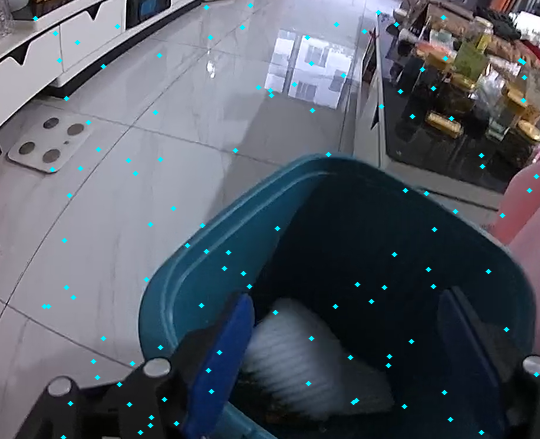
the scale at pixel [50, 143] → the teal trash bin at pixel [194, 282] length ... 125.4 centimetres
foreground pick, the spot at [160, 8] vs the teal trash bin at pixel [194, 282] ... the teal trash bin at pixel [194, 282]
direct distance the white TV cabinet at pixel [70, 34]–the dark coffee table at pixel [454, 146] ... 145.5 centimetres
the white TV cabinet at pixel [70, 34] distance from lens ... 117.7 centimetres
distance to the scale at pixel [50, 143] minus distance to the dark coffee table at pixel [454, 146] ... 34.9 centimetres
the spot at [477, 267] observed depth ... 22.6 centimetres
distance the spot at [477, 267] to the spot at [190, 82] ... 154.0 centimetres
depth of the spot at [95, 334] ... 75.2 centimetres
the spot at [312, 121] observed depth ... 145.6 centimetres
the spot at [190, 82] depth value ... 152.8 centimetres
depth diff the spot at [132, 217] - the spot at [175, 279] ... 82.1 centimetres
